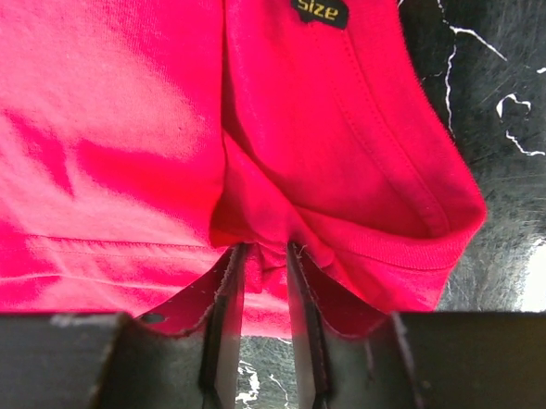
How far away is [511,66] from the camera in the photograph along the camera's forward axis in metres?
0.097

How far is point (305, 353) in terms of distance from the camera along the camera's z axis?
9.8 cm

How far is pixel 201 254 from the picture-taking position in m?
0.155

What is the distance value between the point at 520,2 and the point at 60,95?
0.141 meters

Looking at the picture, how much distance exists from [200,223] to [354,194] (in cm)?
5.7

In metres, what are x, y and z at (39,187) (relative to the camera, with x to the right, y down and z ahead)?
(-0.099, -0.007, 0.151)

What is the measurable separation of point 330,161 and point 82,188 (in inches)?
3.78

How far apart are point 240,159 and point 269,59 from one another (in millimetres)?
35

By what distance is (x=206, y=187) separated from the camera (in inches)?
5.21

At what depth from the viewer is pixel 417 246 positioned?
0.123 meters

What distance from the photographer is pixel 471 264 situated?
137mm

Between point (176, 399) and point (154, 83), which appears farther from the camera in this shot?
point (154, 83)

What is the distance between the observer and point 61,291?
0.648 feet

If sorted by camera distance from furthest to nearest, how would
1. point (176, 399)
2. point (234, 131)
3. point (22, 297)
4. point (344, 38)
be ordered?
point (22, 297)
point (234, 131)
point (344, 38)
point (176, 399)

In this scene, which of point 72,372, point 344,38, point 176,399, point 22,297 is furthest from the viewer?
point 22,297

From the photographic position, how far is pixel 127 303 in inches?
7.52

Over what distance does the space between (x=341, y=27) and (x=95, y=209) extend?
0.386 ft

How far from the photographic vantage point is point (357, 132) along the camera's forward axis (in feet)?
0.368

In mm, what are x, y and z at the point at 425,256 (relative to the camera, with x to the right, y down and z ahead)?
(52, 18, 125)

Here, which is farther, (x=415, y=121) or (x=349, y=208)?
(x=349, y=208)

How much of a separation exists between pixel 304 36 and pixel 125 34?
0.053 meters

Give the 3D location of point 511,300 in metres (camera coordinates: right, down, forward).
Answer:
(0.094, 0.038, 0.143)
